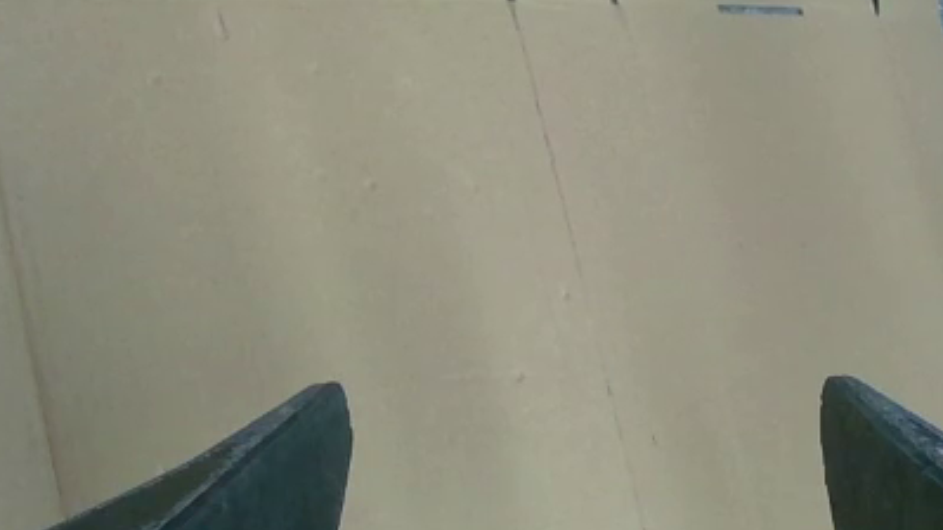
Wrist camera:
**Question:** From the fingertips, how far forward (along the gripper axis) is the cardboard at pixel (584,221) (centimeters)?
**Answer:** 16.9 cm.

